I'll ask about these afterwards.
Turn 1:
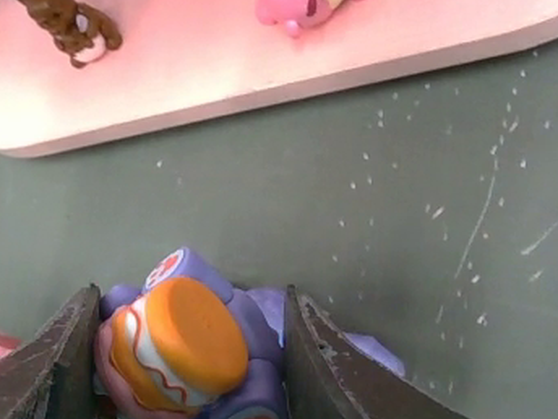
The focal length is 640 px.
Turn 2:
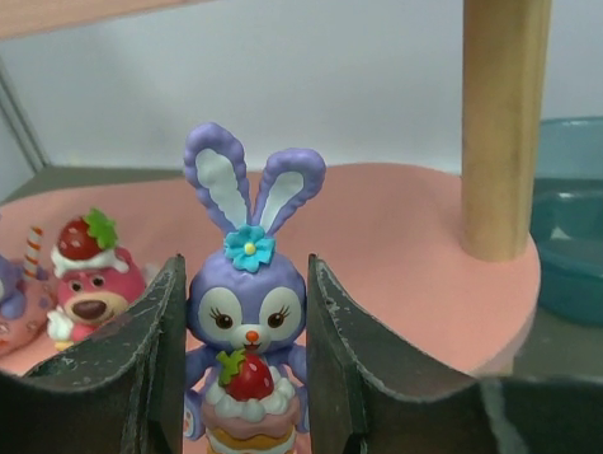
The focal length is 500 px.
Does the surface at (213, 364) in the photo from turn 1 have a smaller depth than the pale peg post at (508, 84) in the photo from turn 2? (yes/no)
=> Yes
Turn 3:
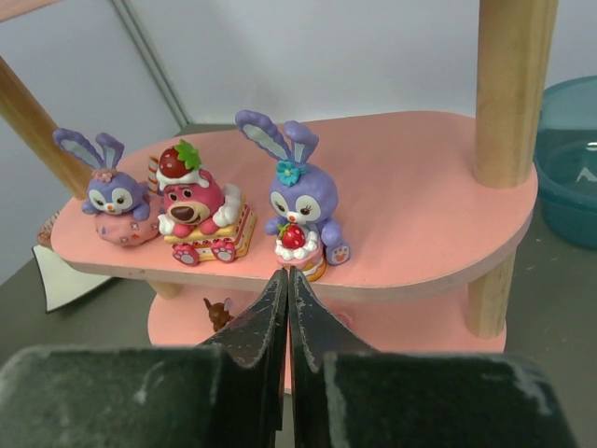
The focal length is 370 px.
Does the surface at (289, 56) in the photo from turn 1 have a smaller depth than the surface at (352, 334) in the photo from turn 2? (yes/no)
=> No
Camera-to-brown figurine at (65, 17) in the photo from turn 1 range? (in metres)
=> 0.272
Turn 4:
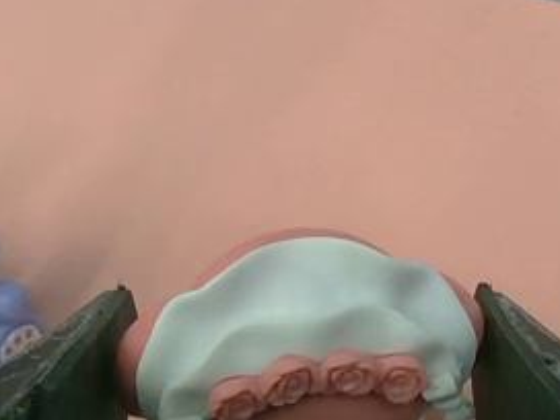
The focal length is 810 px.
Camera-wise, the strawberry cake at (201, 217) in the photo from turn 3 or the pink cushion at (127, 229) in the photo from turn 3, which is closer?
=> strawberry cake
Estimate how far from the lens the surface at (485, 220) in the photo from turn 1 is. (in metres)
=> 0.234
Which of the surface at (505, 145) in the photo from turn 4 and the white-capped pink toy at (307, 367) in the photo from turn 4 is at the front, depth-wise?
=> white-capped pink toy at (307, 367) in the photo from turn 4
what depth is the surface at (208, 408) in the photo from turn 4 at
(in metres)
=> 0.115
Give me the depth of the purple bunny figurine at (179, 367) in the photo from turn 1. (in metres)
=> 0.113
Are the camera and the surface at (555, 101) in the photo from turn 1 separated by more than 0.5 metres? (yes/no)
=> No
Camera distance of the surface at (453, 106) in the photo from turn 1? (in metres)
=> 0.249
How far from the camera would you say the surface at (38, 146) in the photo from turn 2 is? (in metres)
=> 0.904
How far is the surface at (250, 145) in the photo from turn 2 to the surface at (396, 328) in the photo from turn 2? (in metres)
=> 0.592
